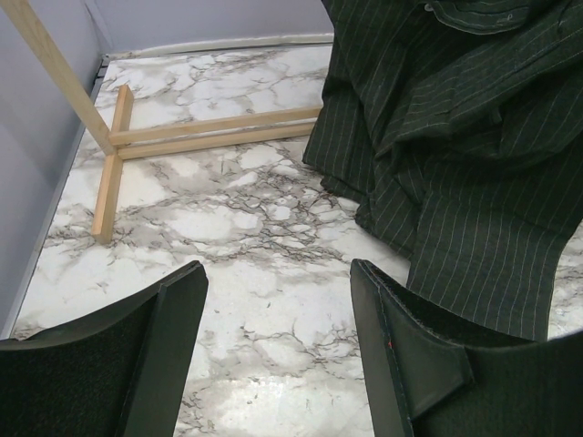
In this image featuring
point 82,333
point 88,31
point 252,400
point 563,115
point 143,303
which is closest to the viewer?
point 82,333

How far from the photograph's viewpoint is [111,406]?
0.071m

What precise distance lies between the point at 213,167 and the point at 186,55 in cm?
27.3

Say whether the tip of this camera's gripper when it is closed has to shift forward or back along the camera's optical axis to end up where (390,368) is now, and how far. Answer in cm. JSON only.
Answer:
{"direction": "back", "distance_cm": 5.9}

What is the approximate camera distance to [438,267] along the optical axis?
0.352m

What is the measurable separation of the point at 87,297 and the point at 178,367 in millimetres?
344

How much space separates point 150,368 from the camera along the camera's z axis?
0.295 ft

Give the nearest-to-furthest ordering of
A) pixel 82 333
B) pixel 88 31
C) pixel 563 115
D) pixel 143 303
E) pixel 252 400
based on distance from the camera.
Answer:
pixel 82 333 → pixel 143 303 → pixel 563 115 → pixel 252 400 → pixel 88 31

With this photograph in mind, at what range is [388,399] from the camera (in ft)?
0.305

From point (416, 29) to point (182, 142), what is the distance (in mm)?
318

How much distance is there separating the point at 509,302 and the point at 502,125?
0.562 feet

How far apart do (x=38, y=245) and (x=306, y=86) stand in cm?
43.6

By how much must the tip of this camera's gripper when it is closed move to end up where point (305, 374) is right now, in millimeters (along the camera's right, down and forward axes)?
(18, 127, 194)

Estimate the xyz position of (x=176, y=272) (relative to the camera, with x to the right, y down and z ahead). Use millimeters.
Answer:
(-42, 17, 125)

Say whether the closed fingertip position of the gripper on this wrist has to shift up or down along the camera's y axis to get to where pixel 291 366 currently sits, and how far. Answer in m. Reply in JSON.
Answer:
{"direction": "down", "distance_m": 0.121}

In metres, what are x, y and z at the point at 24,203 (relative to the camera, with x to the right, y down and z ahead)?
(-0.344, -0.025, 0.448)

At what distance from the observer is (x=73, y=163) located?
0.502 m

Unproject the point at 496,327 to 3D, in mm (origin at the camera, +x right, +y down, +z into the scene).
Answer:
(195, 100, 341)

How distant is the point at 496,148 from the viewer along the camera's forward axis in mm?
313

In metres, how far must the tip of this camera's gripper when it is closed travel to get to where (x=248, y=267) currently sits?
0.261

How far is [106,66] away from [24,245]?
0.365m

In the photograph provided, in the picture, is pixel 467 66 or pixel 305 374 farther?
pixel 305 374

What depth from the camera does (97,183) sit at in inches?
18.83

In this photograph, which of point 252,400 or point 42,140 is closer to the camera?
point 252,400

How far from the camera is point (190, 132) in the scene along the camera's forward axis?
1.544ft

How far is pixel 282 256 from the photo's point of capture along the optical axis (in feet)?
1.347

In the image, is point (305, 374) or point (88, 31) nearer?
point (305, 374)
